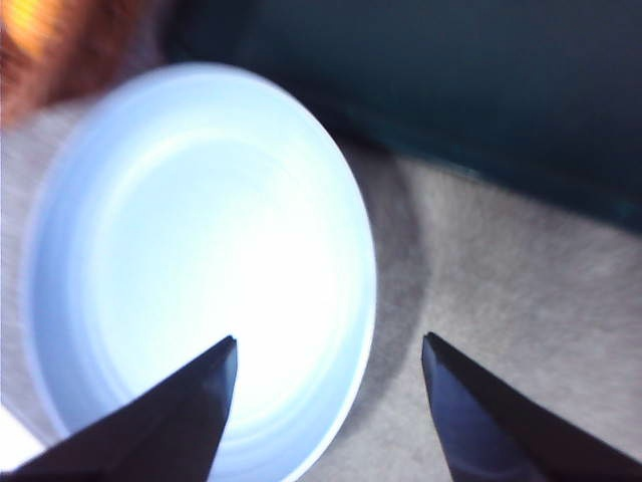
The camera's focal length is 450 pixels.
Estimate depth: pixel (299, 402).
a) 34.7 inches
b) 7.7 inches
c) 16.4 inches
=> b
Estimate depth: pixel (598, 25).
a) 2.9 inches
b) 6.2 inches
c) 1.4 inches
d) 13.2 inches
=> b
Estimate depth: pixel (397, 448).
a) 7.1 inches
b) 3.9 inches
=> a
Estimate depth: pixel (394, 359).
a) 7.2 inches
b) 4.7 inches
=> a
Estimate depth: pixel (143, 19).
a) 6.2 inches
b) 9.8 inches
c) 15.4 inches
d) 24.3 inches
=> b
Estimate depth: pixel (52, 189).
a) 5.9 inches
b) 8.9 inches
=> b
